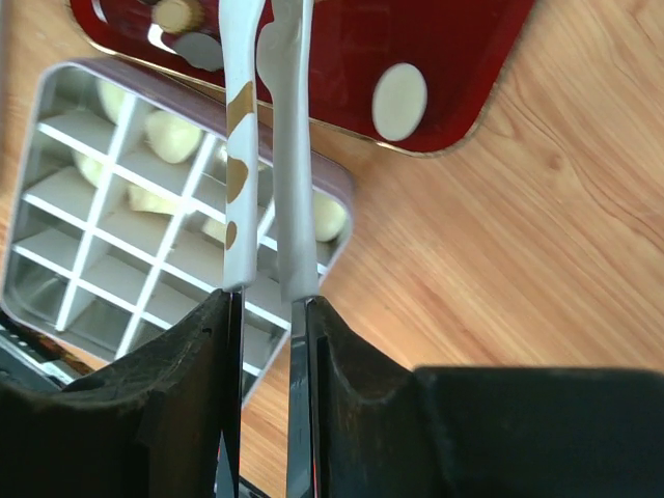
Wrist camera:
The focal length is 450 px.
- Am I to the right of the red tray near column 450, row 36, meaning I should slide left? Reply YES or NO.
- NO
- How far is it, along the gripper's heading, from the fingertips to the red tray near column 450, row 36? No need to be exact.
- around 0.16 meters
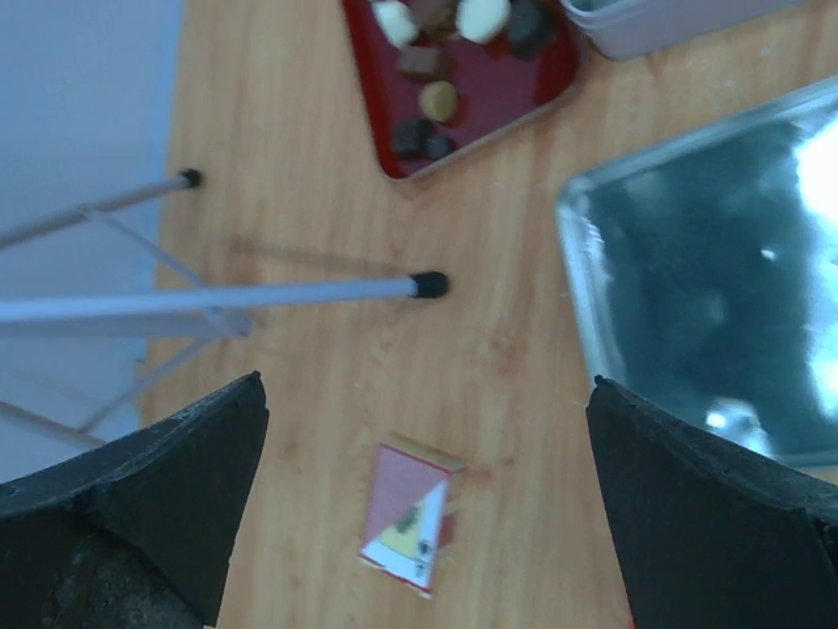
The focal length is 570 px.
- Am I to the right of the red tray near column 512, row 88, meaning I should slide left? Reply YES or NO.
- NO
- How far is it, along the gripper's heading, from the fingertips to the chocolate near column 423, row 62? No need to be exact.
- around 0.31 meters
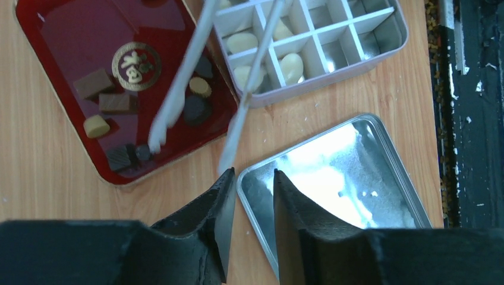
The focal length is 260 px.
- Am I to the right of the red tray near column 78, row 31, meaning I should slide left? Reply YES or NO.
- YES
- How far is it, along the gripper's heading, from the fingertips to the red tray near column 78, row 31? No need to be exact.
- around 0.20 meters
